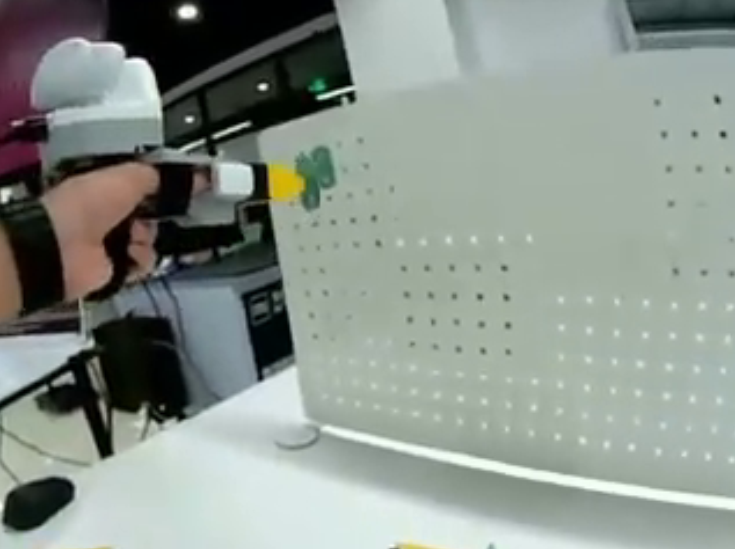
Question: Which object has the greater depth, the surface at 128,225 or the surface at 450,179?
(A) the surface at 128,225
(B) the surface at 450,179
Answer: (B)

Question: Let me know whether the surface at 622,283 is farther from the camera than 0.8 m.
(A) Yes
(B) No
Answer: (B)

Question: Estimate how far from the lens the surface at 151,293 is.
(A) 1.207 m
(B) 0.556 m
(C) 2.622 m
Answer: (C)

